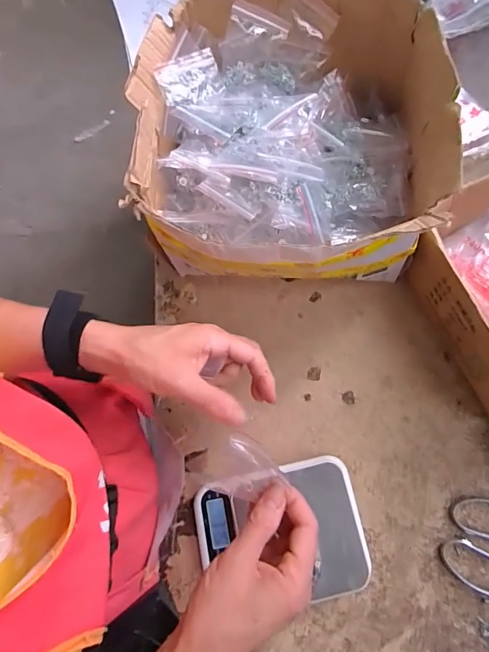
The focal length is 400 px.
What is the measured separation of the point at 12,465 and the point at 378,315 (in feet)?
1.452

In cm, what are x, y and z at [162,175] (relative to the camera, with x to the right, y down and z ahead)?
(-9.9, -19.1, 49.7)

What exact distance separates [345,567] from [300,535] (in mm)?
191

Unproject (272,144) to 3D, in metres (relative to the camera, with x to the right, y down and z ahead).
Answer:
(0.035, -0.213, 0.449)

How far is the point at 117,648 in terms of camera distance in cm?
31.7

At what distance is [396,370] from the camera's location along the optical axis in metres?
0.526

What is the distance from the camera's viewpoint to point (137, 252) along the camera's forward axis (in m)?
1.720

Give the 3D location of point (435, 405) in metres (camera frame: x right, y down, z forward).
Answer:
(0.251, 0.100, 0.509)

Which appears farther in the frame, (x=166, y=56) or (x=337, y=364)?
(x=337, y=364)

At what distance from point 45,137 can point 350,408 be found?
1903 millimetres

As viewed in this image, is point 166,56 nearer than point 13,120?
Yes

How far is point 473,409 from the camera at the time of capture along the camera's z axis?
0.501m

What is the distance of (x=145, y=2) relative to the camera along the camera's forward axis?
2.362ft

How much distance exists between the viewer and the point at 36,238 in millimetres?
1658

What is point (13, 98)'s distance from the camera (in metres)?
2.015

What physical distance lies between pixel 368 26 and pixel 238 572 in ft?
1.835

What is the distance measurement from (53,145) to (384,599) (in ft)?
6.589

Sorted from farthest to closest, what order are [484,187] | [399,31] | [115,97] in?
1. [115,97]
2. [484,187]
3. [399,31]

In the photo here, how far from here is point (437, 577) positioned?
0.469 m

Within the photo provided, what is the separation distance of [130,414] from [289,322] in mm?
239

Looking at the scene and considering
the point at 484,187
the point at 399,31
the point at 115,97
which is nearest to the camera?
the point at 399,31

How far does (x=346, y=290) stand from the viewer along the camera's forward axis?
55.8cm

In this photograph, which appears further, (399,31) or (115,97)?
(115,97)
